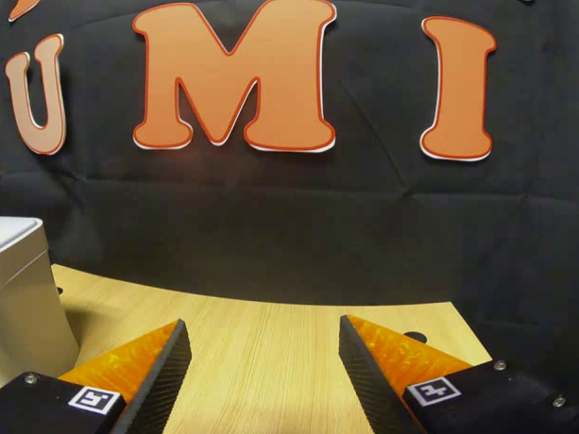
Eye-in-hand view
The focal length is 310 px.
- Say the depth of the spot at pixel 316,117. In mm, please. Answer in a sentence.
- The spot at pixel 316,117 appears at a camera distance of 438 millimetres.
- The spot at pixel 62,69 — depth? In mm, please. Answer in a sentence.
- The spot at pixel 62,69 sits 420 millimetres from the camera.
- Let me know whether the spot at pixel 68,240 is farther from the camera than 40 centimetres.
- Yes.
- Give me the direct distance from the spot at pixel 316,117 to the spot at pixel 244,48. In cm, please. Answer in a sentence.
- The segment joining the spot at pixel 316,117 and the spot at pixel 244,48 has a length of 17.1 centimetres.
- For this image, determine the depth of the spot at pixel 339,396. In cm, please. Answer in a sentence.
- Measured from the camera, the spot at pixel 339,396 is 37.4 centimetres away.
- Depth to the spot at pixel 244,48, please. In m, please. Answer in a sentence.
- The distance between the lens and the spot at pixel 244,48 is 0.397 metres.
